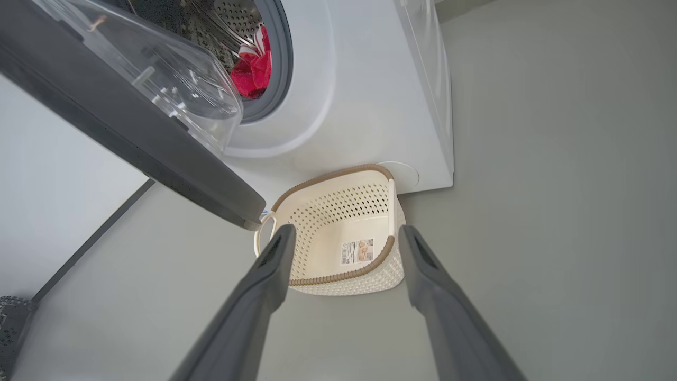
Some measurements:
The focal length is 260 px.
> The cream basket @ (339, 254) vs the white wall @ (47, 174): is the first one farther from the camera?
no
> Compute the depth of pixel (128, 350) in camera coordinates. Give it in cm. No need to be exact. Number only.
76
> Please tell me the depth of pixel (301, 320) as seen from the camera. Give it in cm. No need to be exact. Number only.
53
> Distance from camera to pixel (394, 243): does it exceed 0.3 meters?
yes
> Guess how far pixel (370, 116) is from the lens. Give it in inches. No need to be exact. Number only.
16
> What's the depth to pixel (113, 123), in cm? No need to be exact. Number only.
16
